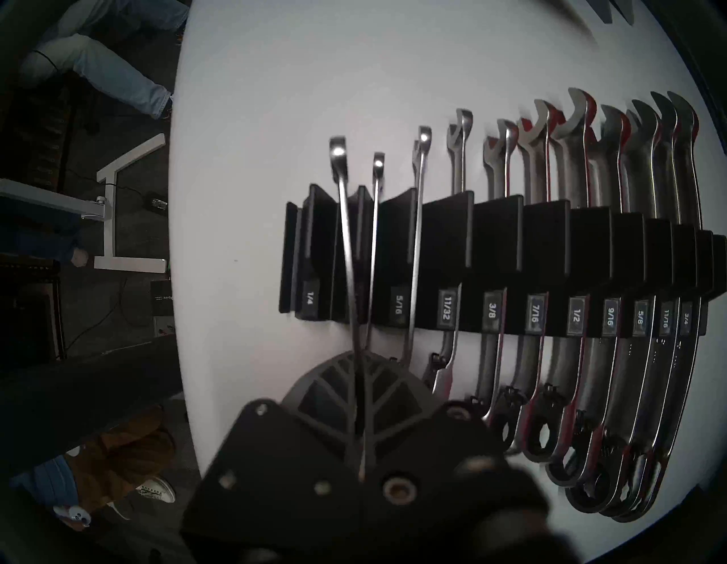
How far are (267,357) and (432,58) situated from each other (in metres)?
0.183

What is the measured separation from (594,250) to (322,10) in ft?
0.645

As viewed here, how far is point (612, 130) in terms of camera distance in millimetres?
102

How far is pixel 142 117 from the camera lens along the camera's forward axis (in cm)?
113.9

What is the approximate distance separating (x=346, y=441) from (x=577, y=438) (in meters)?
0.117

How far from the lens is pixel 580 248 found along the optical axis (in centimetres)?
9.8

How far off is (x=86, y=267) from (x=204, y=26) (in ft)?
5.314

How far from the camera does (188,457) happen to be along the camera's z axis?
1107 mm

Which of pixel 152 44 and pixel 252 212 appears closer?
pixel 252 212

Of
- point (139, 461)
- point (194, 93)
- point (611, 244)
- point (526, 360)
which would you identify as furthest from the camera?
point (139, 461)

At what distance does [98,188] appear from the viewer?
3.809 feet

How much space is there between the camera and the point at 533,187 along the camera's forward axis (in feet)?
0.407

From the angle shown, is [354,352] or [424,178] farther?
[424,178]

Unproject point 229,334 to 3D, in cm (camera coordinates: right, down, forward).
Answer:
(-6.8, 2.9, 14.2)

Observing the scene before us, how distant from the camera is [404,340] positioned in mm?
128

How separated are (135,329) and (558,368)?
1.511 m

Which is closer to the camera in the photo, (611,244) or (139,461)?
(611,244)

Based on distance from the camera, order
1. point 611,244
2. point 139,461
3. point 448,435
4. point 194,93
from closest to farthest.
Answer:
point 448,435
point 611,244
point 194,93
point 139,461

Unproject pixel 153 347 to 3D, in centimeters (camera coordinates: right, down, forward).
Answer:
(-32.7, 10.8, 40.3)

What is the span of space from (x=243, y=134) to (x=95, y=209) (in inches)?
58.17

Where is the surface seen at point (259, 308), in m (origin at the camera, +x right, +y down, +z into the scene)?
(-0.051, 0.015, 0.141)

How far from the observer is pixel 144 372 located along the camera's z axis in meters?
0.359

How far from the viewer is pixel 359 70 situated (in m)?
0.139
